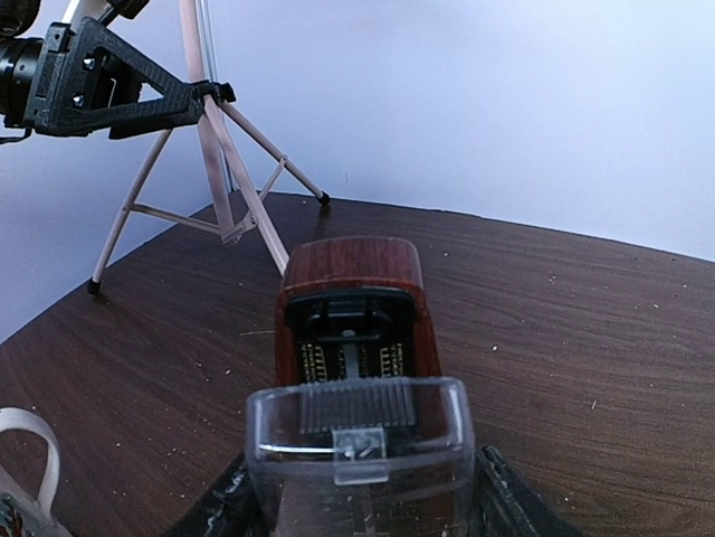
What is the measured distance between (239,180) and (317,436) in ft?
1.030

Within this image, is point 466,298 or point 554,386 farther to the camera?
point 466,298

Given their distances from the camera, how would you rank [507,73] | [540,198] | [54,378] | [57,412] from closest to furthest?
[57,412]
[54,378]
[507,73]
[540,198]

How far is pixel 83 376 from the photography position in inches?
12.89

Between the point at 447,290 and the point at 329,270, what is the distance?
342mm

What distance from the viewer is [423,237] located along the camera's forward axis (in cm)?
53.3

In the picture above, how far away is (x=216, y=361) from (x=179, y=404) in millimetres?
60

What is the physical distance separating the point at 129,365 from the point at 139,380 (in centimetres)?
3.3

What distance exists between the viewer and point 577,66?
1.368 ft

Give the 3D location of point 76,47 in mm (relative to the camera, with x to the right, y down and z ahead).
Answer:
(-150, -115, 137)

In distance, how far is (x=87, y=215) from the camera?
0.535 m

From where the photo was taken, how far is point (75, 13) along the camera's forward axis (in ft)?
0.505

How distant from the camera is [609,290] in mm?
390

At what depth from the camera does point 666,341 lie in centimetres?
30.4

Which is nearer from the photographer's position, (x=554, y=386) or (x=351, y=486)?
(x=351, y=486)

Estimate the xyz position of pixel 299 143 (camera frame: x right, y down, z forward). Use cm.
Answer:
(-11.8, -23.1, 69.0)

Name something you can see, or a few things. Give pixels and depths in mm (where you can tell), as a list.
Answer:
- small red-brown pyramid metronome (352,291): 92 mm
- clear wedge cover (358,431)

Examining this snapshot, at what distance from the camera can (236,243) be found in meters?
0.566
